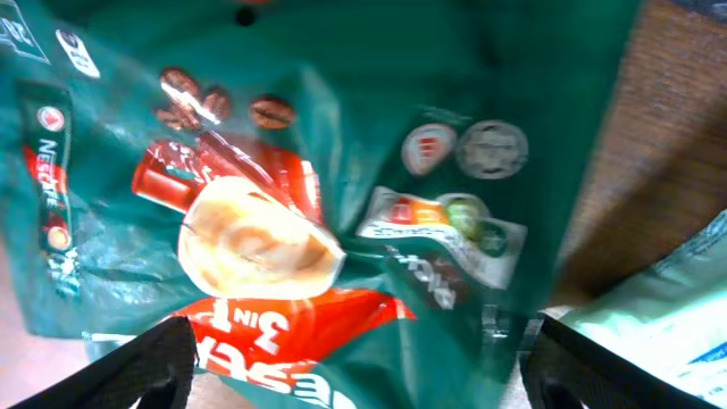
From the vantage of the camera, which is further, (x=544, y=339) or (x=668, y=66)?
(x=668, y=66)

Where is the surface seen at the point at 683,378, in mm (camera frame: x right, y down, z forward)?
(125, 68, 144)

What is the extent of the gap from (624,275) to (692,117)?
0.070m

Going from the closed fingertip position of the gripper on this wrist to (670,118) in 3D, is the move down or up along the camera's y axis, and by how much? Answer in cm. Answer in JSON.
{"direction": "up", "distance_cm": 6.7}

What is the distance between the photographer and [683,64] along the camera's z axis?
135 mm

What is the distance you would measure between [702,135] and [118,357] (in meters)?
0.199

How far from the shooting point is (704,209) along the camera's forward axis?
150mm

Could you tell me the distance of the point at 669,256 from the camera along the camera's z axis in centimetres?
15.7

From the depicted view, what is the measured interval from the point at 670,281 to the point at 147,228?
0.675 ft

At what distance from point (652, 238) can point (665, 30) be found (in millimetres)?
83

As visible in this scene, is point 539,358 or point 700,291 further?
point 700,291

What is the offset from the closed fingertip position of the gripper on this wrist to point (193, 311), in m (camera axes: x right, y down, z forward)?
(-0.065, 0.007, 0.047)

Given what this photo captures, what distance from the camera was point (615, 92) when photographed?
0.141 meters

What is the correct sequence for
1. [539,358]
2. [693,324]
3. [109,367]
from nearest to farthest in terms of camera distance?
1. [109,367]
2. [539,358]
3. [693,324]

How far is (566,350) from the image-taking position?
0.076m

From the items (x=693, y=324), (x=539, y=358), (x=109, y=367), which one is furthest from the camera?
(x=693, y=324)

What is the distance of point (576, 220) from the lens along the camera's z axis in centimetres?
16.0

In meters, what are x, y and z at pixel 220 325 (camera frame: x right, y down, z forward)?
(-0.056, 0.046, 0.143)

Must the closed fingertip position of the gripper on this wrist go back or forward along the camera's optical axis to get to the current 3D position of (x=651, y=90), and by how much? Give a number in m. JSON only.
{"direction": "forward", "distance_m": 0.044}

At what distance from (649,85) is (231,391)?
271 millimetres

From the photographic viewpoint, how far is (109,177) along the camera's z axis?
128 millimetres

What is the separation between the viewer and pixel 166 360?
0.080 meters

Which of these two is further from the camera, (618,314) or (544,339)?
(618,314)

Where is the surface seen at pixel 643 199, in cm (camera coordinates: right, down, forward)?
(11.6, -0.3, 15.3)

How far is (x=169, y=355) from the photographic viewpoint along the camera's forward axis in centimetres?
8.2

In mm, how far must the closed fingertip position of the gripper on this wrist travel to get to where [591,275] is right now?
127
